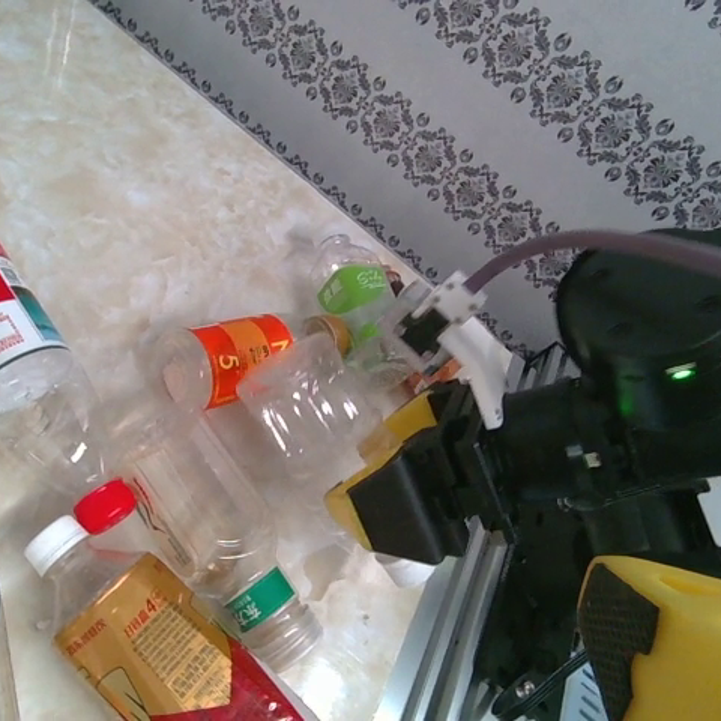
(1) Sliding the red label at (251, 694) straight sideways out of the frame, which way is the longer trip, right or left?
Solution: Right.
(2) To tow the red label at (251, 694) toward the nearer side edge of the picture, do you pull it right?
Solution: No.
